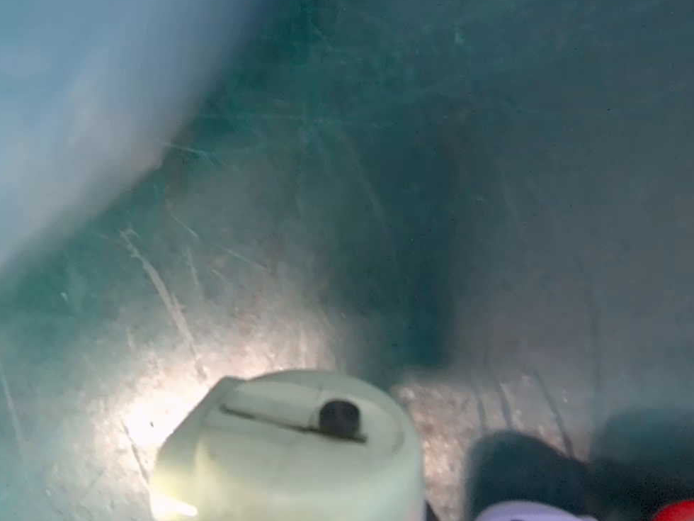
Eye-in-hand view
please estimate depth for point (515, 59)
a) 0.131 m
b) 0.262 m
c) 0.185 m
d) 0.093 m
a)
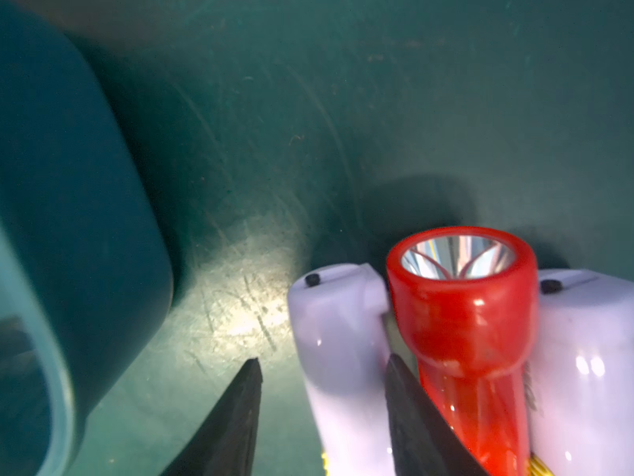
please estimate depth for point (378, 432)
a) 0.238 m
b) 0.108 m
b)
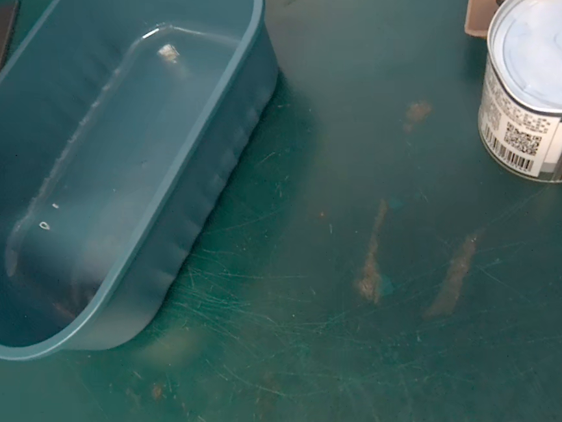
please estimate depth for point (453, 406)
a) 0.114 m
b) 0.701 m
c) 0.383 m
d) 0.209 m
d)
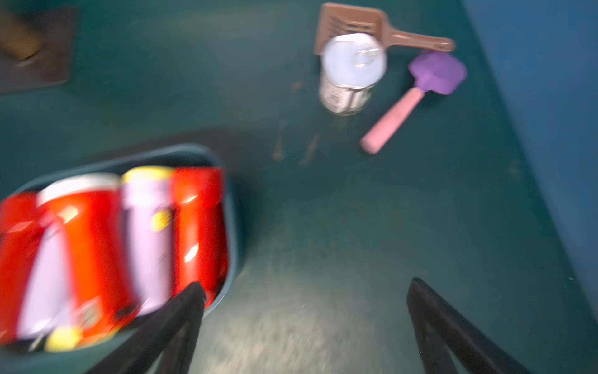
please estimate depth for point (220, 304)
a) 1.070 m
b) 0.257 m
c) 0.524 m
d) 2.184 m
b)
